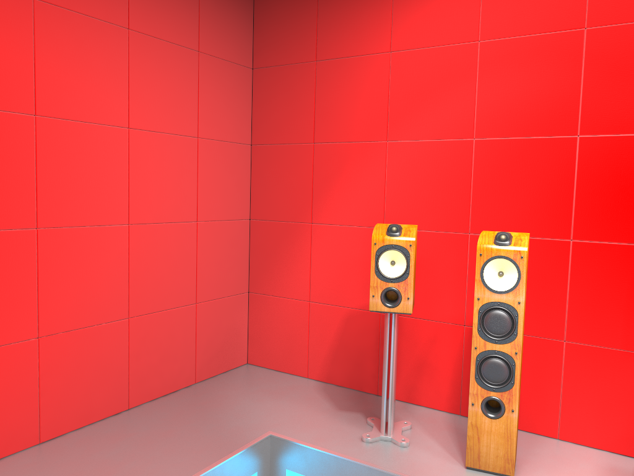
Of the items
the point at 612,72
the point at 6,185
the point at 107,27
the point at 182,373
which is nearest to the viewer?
the point at 6,185

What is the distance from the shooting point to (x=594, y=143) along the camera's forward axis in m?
2.59

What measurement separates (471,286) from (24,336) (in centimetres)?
219

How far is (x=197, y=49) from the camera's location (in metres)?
3.21

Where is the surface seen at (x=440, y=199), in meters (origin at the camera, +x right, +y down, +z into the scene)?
(0.68, -0.21, 3.00)

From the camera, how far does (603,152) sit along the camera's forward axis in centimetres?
257

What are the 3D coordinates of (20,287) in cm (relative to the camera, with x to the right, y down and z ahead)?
(-130, 22, 242)

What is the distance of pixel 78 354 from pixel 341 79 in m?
2.10

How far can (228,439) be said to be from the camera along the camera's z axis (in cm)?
265

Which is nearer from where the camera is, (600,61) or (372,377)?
(600,61)

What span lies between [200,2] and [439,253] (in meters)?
2.00

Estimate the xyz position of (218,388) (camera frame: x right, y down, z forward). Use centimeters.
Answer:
(-60, 91, 331)

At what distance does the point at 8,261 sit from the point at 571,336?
8.59ft

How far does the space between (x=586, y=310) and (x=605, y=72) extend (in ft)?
3.69

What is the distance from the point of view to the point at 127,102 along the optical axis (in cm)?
283

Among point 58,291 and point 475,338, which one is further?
point 58,291

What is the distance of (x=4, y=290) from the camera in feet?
7.73

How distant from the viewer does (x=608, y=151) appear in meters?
2.56

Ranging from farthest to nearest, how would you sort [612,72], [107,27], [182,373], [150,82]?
[182,373], [150,82], [107,27], [612,72]

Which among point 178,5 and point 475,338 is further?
point 178,5

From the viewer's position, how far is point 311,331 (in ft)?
11.5

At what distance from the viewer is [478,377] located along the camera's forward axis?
7.80 ft

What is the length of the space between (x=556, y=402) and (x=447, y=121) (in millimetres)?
1544
